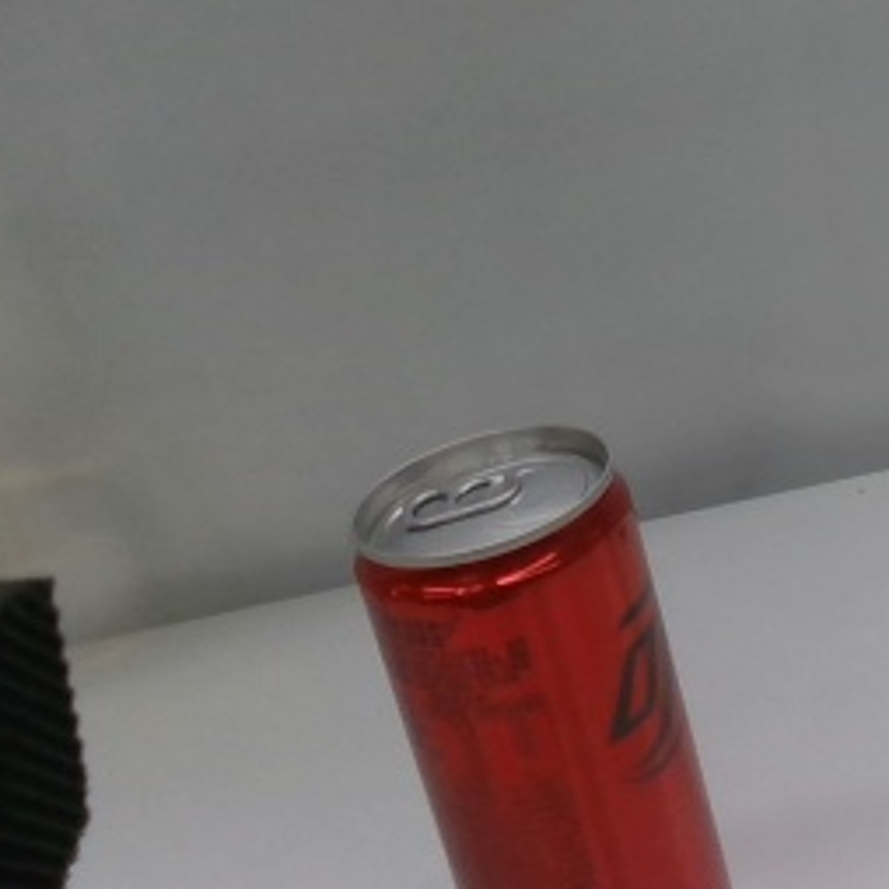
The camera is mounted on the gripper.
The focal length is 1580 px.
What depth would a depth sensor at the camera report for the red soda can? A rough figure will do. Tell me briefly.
About 11 inches.
